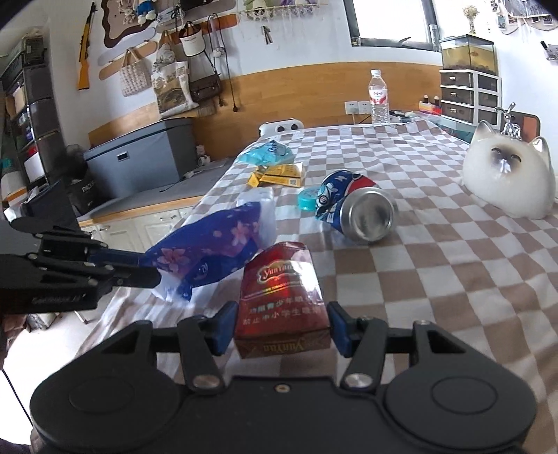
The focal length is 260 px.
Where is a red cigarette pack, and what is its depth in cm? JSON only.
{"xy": [282, 297], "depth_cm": 13.1}
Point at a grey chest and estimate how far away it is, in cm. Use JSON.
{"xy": [139, 156], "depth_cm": 130.9}
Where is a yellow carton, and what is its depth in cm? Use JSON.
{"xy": [279, 174], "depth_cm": 42.6}
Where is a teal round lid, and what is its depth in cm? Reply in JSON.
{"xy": [307, 199], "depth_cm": 34.5}
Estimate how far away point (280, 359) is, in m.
0.164
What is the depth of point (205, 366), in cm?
6.3
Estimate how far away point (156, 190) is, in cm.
137.2
